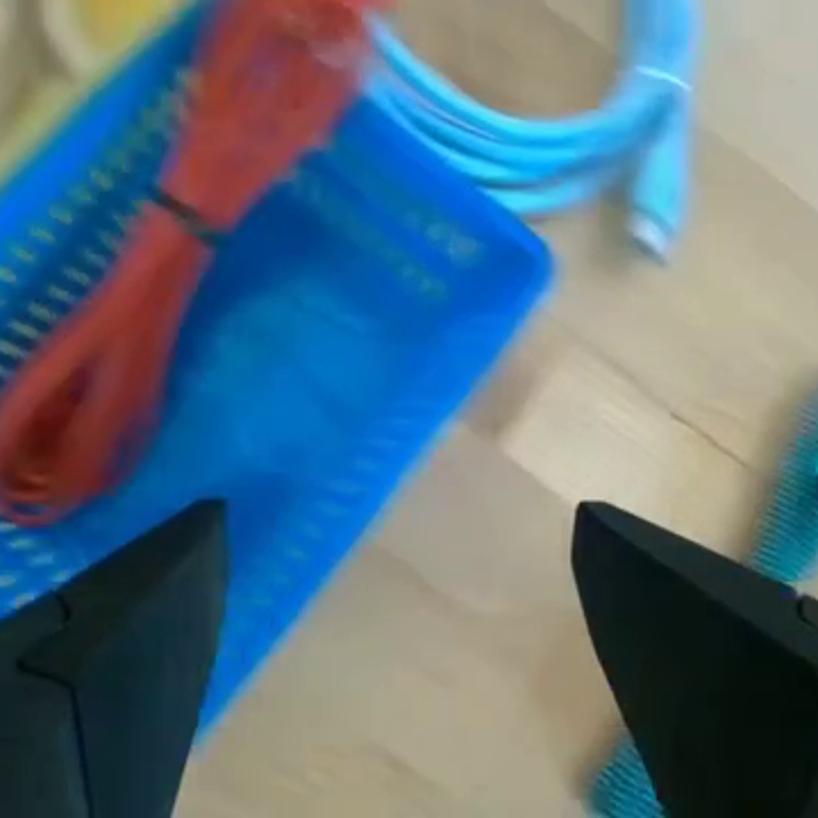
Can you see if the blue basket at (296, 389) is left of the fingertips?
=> Yep
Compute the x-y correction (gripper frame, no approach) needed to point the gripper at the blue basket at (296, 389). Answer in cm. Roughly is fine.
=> left: 2 and down: 2
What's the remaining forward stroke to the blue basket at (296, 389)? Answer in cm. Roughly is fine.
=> 12
